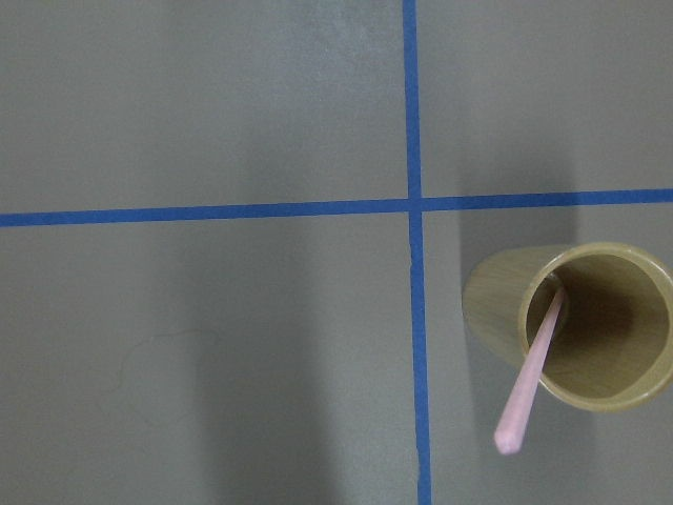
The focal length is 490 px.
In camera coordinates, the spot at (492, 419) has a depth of 0.353 meters.
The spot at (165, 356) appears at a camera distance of 0.366 meters.
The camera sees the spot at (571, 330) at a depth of 0.331 meters.
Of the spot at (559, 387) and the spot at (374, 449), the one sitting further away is the spot at (374, 449).
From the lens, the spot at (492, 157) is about 0.357 meters away.
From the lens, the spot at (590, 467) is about 0.349 meters away.
